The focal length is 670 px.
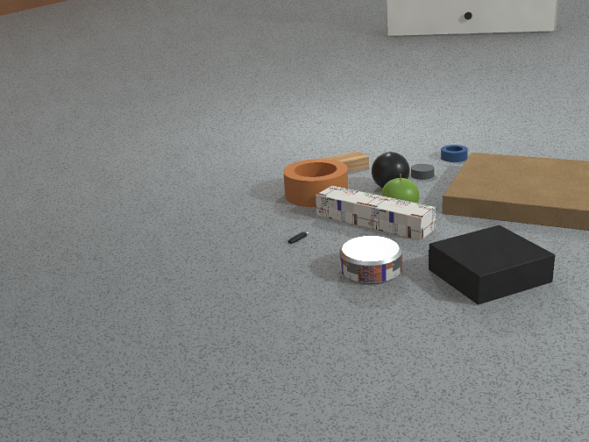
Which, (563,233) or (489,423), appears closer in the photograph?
(489,423)

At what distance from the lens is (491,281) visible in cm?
83.8

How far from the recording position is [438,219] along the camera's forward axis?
108.1 cm

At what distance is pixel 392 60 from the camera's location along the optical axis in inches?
88.66

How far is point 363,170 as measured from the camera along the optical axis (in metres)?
1.31

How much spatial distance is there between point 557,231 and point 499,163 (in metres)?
0.22

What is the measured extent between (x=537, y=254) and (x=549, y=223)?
0.18m

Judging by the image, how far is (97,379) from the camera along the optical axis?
2.448 feet

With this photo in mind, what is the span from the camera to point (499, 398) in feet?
2.24

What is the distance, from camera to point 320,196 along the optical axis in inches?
43.54

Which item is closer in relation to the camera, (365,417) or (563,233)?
(365,417)

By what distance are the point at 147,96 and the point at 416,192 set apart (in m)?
1.17

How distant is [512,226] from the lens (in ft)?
3.42

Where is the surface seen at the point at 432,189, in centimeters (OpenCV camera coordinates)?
(24.2, -5.5, 119.7)

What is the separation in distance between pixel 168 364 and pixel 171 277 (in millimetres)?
211

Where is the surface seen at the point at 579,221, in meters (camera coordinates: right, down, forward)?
(0.420, 0.001, 1.013)

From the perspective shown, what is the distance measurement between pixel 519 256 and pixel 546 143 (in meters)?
0.60

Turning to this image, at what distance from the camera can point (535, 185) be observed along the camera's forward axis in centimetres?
110.2

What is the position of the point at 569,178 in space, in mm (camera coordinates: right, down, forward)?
(448, -69, 1120)

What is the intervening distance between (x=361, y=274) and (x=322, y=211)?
0.24 meters
